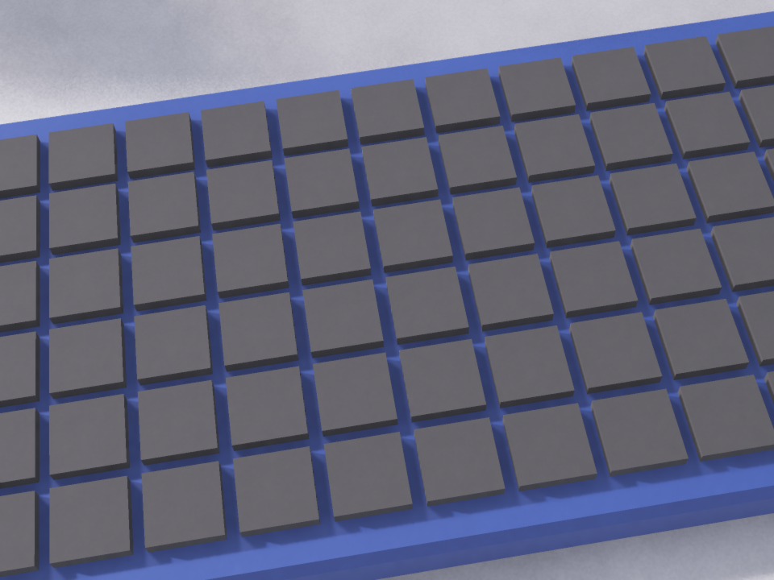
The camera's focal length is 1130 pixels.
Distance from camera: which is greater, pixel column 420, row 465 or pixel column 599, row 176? pixel column 599, row 176
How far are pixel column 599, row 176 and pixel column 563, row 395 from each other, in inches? 2.4 inches
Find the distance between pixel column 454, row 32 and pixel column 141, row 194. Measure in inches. 4.0 inches
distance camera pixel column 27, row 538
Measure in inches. 8.9 inches
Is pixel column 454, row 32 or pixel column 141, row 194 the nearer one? pixel column 141, row 194
